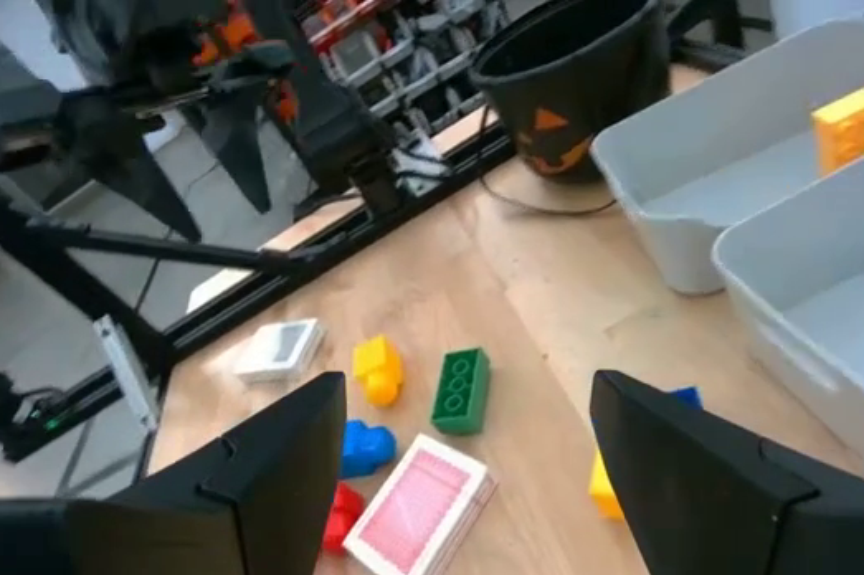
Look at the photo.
Measured from the camera, the yellow block near column 377, row 362 is 17.6 inches away.
The true width of the yellow block near column 377, row 362 is 1.5 inches.
From where the picture was taken, the white bin near column 704, row 157 is about 17.1 inches away.
The distance of the white bin near column 704, row 157 from the yellow block near column 377, row 362 is about 12.5 inches.
